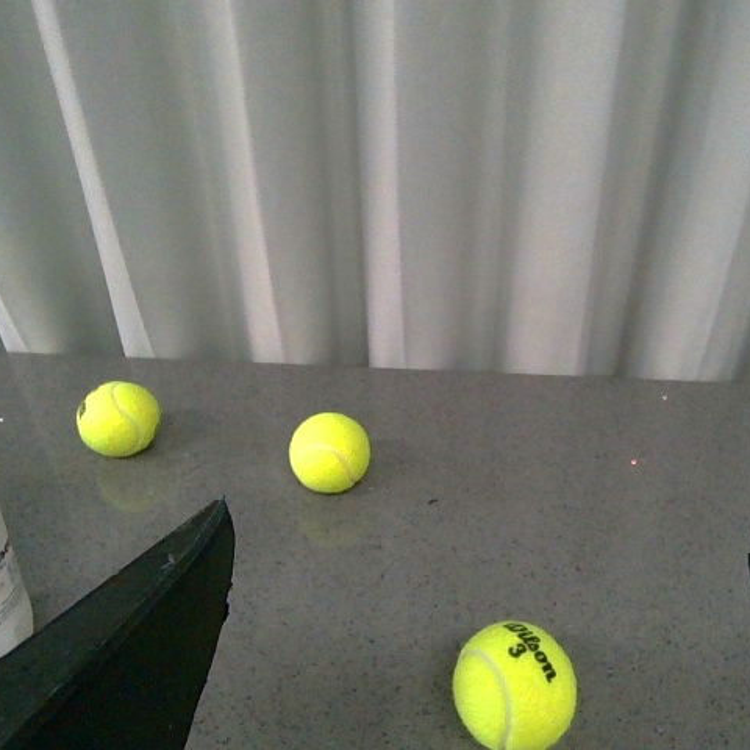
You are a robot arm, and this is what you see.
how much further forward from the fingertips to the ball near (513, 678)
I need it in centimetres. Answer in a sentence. The remaining forward travel before the fingers are even with the ball near (513, 678) is 12.2 cm.
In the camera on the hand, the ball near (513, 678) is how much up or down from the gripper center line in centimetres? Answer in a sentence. In the end effector frame, the vertical misalignment between the approach axis and the ball near (513, 678) is 21.9 cm down.
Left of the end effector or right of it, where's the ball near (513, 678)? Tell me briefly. The ball near (513, 678) lies to the gripper's right.
